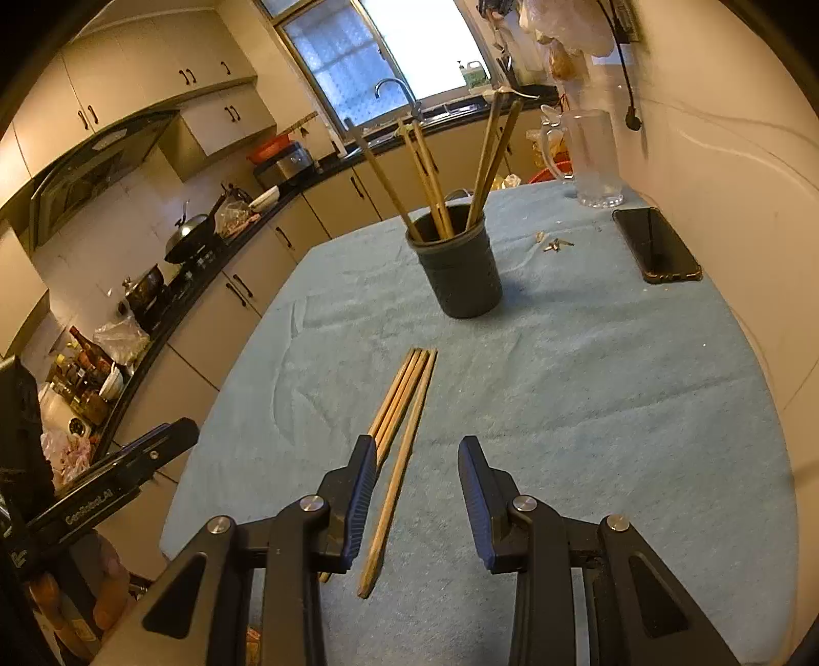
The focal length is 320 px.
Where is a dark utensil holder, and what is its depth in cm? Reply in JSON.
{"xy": [459, 267], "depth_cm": 28.5}
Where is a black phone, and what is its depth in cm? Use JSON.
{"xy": [661, 253], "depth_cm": 26.6}
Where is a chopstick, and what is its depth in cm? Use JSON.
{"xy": [371, 572], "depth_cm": 19.4}
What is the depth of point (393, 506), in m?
0.228
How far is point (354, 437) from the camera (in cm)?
28.9
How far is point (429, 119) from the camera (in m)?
1.335
